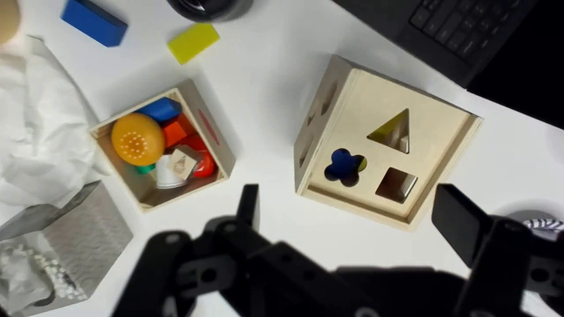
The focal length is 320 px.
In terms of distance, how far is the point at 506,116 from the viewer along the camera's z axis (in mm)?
447

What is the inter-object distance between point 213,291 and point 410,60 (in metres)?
0.40

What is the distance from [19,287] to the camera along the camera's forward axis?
0.40 m

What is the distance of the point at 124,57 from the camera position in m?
0.42

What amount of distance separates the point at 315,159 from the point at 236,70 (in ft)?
0.60

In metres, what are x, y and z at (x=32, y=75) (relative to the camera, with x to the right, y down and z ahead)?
(-0.318, -0.106, 0.409)

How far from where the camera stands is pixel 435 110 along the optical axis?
1.037 ft

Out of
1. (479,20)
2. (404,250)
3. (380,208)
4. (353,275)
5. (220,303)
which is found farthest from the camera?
(220,303)

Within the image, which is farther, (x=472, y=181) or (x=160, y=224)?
(x=160, y=224)

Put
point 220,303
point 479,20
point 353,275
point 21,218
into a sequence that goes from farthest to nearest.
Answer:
point 220,303
point 21,218
point 479,20
point 353,275

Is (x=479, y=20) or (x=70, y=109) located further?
(x=70, y=109)

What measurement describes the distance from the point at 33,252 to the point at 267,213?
30.4 cm

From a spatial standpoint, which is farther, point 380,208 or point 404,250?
point 404,250

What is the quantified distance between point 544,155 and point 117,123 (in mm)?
591

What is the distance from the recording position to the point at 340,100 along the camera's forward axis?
30.4 cm

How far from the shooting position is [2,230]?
435 mm

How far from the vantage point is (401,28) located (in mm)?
401

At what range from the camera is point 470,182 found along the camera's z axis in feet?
1.60

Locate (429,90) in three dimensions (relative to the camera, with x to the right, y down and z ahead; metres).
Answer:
(0.196, -0.093, 0.435)

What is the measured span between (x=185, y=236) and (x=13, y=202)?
19.58 inches

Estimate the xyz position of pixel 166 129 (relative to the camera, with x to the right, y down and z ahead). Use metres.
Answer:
(-0.154, -0.040, 0.424)

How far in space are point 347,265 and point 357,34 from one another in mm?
371

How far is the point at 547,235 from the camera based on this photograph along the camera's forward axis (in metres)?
0.49
